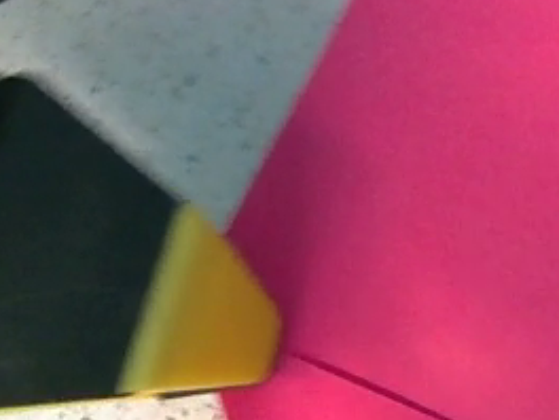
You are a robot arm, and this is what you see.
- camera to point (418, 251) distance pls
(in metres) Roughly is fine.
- 0.18 metres
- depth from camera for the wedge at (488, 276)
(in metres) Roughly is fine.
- 0.17 metres
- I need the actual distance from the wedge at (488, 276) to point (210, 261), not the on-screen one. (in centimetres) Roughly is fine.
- 6 centimetres
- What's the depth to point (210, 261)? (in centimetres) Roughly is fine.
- 15 centimetres
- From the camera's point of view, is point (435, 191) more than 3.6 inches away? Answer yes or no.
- Yes
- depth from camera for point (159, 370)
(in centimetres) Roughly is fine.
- 14 centimetres
